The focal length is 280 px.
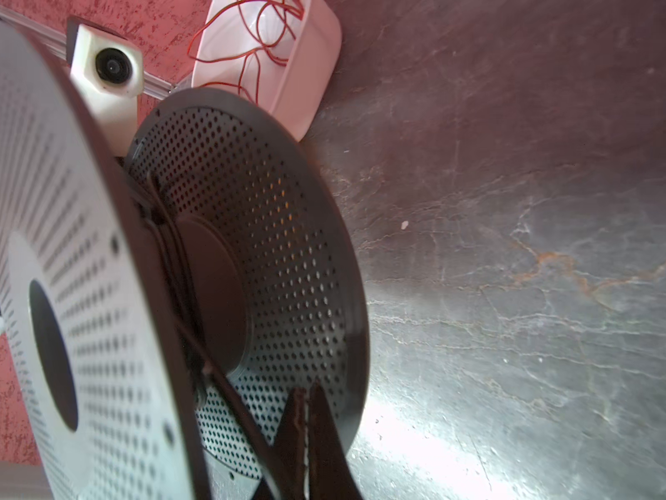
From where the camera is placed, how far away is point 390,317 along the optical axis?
0.820 feet

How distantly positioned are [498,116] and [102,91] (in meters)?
0.268

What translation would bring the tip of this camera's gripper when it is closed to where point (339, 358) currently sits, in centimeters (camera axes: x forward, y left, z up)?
(1.1, -1.4, 1.1)

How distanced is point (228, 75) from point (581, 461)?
0.538m

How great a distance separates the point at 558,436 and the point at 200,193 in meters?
0.238

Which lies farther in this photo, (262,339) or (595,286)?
(595,286)

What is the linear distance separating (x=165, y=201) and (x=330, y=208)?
105 mm

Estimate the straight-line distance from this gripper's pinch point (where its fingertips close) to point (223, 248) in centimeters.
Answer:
7.1

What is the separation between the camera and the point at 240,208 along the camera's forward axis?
12.0cm

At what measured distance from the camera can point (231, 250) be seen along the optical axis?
4.98 inches

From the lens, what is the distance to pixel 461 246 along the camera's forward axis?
0.218 metres

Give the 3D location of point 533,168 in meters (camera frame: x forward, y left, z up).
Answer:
(0.194, -0.126, 0.049)

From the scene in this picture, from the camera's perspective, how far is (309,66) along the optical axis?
27.1 cm

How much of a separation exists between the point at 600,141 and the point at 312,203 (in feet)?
0.587

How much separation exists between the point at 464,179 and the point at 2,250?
0.891 ft

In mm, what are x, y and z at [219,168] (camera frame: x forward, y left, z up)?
(123, 52, 35)

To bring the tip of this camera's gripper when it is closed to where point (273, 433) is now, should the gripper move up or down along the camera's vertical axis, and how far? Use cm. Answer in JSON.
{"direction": "down", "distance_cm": 3.0}

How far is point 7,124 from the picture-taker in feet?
0.246

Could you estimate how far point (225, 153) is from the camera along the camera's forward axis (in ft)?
0.392

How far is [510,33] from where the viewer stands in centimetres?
20.6

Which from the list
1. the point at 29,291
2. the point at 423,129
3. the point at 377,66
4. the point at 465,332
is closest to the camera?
the point at 29,291

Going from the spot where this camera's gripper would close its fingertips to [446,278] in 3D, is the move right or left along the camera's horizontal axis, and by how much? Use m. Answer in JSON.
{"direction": "right", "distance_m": 0.096}

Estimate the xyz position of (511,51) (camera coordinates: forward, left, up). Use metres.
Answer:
(0.205, -0.121, 0.128)

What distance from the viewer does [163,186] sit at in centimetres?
14.5

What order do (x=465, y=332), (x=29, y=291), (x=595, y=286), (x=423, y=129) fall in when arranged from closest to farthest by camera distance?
1. (x=29, y=291)
2. (x=595, y=286)
3. (x=465, y=332)
4. (x=423, y=129)

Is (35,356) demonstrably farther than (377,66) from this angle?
No

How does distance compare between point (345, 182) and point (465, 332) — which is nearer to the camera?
point (465, 332)
